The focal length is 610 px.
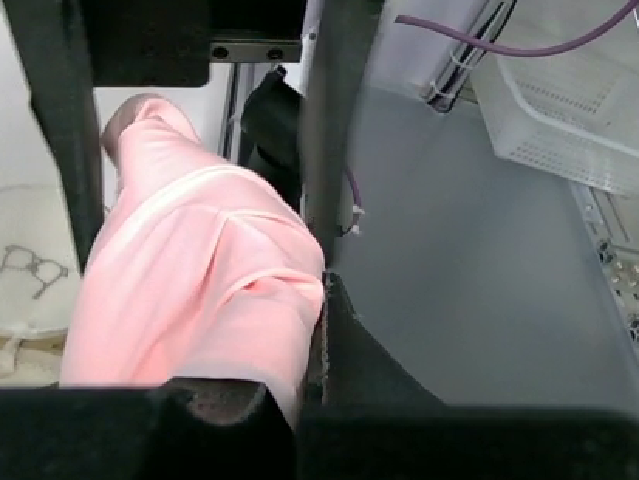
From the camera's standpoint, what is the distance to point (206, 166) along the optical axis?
0.472 ft

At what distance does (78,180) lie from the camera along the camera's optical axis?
15.8cm

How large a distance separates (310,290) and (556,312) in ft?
2.17

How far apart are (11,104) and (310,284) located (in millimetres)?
597

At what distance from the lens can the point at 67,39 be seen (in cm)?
15.0

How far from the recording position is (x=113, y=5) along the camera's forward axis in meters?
0.18

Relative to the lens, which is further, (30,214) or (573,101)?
(573,101)

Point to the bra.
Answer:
(198, 276)

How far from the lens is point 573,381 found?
0.66m

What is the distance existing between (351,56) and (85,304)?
94mm

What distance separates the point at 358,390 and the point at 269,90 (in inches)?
18.99

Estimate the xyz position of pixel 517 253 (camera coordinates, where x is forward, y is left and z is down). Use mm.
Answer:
(757, -250, 16)

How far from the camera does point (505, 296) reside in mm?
701

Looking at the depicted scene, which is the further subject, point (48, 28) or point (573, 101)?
point (573, 101)

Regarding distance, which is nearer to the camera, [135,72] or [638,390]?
[135,72]

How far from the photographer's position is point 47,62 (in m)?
0.15

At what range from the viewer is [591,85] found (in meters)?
0.99

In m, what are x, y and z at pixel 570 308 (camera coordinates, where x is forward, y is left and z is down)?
(0.729, -0.305, 0.083)
